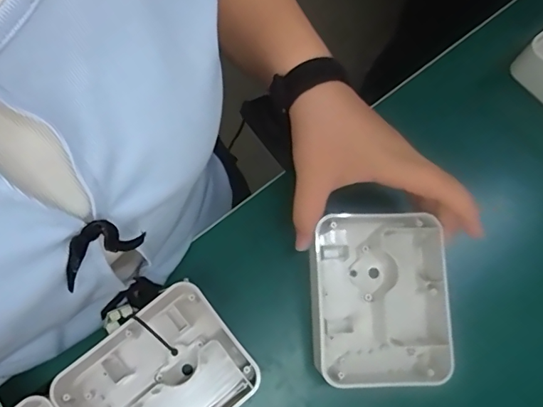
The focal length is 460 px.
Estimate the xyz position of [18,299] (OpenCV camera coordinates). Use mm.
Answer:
(-137, 52, 240)

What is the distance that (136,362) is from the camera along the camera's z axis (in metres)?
0.35

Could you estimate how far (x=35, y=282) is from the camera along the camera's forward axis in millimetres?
242

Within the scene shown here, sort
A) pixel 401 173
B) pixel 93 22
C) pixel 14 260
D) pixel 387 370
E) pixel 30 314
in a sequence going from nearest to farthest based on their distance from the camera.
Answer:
pixel 93 22 < pixel 14 260 < pixel 30 314 < pixel 401 173 < pixel 387 370

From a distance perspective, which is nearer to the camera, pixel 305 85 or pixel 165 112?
pixel 165 112

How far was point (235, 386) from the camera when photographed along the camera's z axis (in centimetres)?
35.1

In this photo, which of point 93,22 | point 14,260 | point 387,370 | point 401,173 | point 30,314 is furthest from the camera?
point 387,370

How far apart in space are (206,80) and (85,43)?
79mm

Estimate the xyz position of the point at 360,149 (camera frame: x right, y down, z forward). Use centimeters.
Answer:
(6.4, -3.9, 33.3)

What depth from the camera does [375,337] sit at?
0.37 meters

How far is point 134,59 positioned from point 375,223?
0.779ft

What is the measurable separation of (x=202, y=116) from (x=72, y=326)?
178 millimetres

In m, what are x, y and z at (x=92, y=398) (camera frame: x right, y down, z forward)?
(-0.138, 0.150, 0.342)

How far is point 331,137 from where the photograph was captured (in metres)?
0.34

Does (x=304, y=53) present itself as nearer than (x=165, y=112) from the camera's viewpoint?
No

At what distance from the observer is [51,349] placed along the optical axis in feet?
1.05

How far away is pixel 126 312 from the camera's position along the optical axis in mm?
336

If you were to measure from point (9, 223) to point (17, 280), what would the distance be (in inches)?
1.54

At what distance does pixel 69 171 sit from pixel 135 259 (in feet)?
0.37

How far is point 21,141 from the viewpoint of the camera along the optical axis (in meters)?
0.21

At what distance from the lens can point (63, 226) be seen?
0.23 meters

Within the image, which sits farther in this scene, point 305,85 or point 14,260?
point 305,85

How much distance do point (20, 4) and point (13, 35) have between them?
0.49 inches
